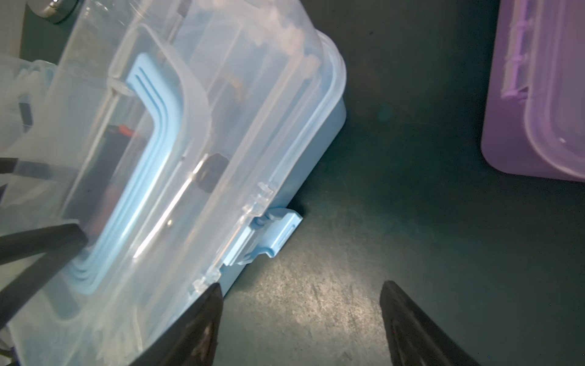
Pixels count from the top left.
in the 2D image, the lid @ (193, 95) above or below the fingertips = above
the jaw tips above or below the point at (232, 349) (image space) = above
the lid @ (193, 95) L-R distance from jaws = 0.051 m left
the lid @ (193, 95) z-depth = 0.102 m
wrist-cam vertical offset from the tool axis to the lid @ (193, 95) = 0.078 m up
